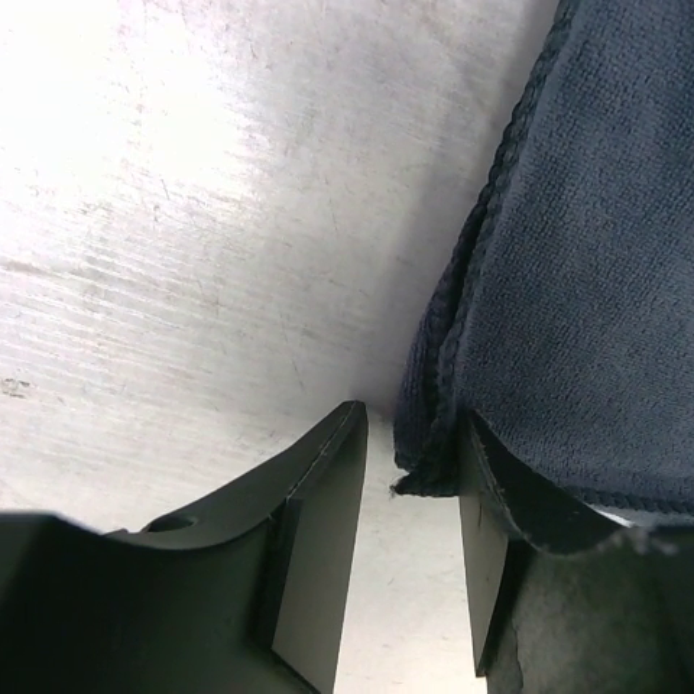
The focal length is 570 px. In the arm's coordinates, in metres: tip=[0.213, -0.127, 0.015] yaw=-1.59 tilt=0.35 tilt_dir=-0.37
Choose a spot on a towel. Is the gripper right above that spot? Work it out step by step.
Towel: at (660, 311)
Where the gripper would land: (408, 418)
Error right in the picture ≈ 0.059 m
Error up in the picture ≈ 0.031 m
Picture right, in the arm's axes = (cos(yaw), sin(yaw)) = (cos(-1.59), sin(-1.59)) = (-0.019, -1.000)
Picture up, in the arm's axes = (-sin(yaw), cos(yaw)) = (1.000, -0.019)
Move = error right × picture right + error up × picture up = 0.059 × (-0.019, -1.000) + 0.031 × (1.000, -0.019) = (0.030, -0.060) m
Goal = tip + move = (0.213, -0.127) + (0.030, -0.060) = (0.243, -0.187) m
Length of the move = √(0.030² + (-0.060)²) = 0.067 m
Lined up (within 0.02 m)? 0.067 ≥ 0.02, so no
